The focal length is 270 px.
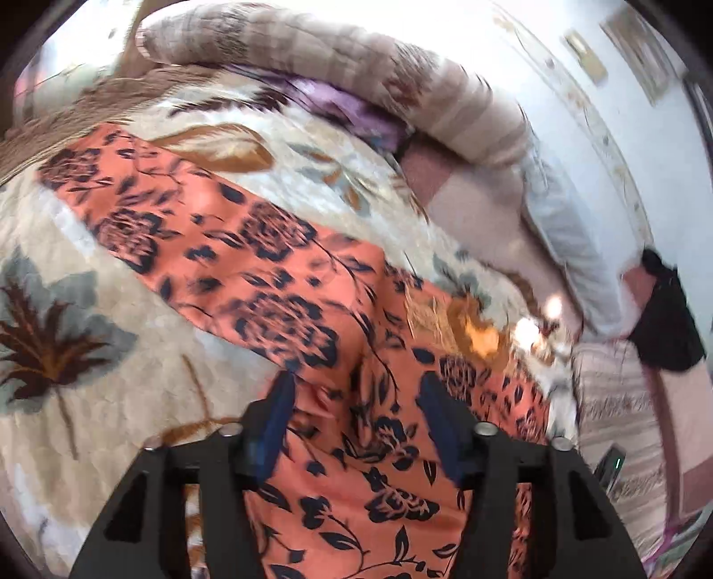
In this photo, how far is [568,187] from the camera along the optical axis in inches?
16.04

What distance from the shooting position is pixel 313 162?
1.140ft

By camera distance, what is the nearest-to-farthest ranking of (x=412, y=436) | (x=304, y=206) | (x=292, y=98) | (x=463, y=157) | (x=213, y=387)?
(x=213, y=387) → (x=412, y=436) → (x=304, y=206) → (x=292, y=98) → (x=463, y=157)

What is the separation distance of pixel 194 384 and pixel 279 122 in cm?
39.2

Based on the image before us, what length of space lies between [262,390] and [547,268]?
2.192 feet

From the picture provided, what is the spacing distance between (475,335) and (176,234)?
1.220 ft

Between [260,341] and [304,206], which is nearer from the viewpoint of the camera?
[260,341]

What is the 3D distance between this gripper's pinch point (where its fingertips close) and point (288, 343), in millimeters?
65

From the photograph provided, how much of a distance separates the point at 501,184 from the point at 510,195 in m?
0.031

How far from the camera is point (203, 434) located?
0.134 metres

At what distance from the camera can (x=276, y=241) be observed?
0.770 ft

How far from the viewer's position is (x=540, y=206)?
0.413 meters

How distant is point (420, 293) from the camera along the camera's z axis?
1.071 feet

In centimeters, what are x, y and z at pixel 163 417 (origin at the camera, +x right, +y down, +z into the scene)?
(-11.4, 6.6, 12.3)

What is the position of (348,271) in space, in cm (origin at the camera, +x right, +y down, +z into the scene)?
(-0.6, -2.9, 23.0)

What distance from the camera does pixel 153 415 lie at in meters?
0.120

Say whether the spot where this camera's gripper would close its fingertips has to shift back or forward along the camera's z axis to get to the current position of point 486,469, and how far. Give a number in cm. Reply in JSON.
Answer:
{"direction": "back", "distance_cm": 7.2}

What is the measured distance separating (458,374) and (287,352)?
211mm

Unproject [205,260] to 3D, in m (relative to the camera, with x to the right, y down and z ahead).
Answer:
(-0.113, -0.035, 0.183)

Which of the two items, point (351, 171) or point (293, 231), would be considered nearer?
point (293, 231)

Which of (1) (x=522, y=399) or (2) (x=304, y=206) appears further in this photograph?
(1) (x=522, y=399)

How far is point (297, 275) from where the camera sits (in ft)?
0.708

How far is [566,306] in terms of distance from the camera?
1.958ft

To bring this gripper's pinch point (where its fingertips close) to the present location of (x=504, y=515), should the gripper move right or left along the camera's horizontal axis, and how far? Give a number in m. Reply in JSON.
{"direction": "right", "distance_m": 0.035}

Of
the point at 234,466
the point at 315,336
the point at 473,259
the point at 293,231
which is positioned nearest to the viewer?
the point at 234,466

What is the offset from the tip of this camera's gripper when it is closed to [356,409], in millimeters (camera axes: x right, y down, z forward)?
(1, 46, 75)

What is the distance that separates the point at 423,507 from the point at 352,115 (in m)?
0.494
